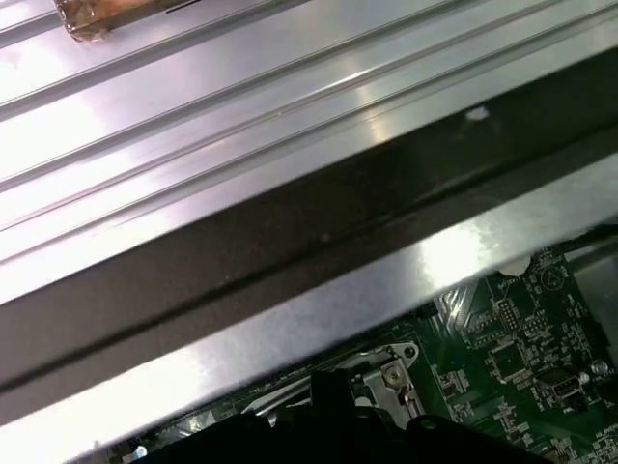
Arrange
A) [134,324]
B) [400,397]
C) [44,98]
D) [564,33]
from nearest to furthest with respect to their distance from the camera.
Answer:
[134,324], [400,397], [44,98], [564,33]

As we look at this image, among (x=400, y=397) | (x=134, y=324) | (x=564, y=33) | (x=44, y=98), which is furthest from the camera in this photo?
(x=564, y=33)

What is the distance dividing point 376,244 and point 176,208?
0.19m

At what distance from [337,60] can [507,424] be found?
216 mm

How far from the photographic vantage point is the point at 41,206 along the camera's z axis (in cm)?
20.5

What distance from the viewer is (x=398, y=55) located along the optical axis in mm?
222

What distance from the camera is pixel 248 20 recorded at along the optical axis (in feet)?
0.72

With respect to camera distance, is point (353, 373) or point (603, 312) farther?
point (603, 312)

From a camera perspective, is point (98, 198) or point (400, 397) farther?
point (98, 198)

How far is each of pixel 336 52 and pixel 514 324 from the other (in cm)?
17.8

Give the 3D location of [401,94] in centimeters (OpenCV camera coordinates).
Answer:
(5.4, -8.3, 22.2)

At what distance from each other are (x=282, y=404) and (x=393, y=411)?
2.11 inches

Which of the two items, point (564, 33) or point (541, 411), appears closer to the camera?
point (541, 411)

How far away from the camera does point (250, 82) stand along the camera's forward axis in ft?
0.71

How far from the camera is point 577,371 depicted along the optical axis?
0.19 meters

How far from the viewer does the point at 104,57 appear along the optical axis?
0.21m

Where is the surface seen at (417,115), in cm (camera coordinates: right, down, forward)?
(6.4, -7.1, 22.1)

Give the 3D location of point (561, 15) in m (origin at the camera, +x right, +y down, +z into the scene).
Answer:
(0.153, -0.133, 0.228)

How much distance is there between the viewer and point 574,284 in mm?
200

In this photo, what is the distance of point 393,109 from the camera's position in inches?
8.71

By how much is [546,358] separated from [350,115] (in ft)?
0.55

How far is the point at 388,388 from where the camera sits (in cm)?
18.4

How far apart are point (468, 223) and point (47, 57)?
0.25 meters
